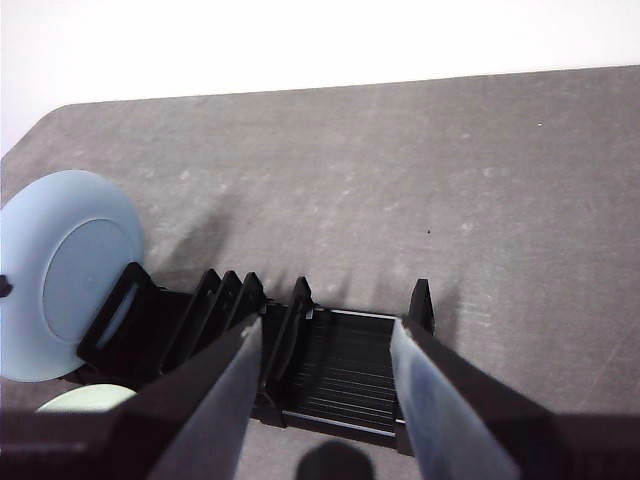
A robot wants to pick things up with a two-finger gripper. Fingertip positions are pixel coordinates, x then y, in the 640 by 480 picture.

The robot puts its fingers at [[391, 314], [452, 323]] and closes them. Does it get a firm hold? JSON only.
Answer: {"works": true}

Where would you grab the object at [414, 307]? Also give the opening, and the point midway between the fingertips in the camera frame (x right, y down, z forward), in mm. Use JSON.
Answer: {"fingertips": [[403, 310], [442, 316]], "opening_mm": 33, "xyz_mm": [80, 64, 383]}

